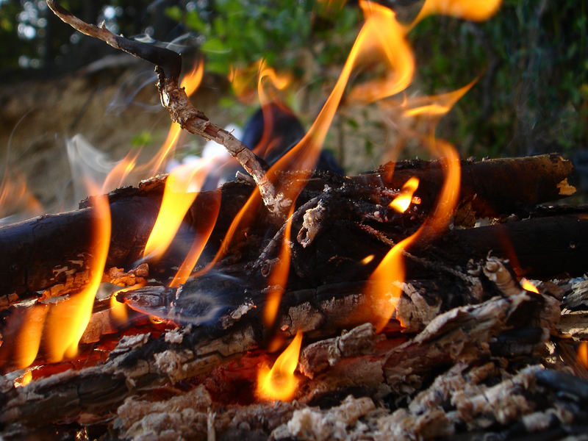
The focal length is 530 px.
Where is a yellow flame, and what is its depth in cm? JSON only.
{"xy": [425, 231], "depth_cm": 41.4}
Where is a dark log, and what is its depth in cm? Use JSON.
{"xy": [490, 181], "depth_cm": 49.9}
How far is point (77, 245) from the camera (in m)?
0.41
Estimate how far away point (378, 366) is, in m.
0.37
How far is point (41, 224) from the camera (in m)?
0.41
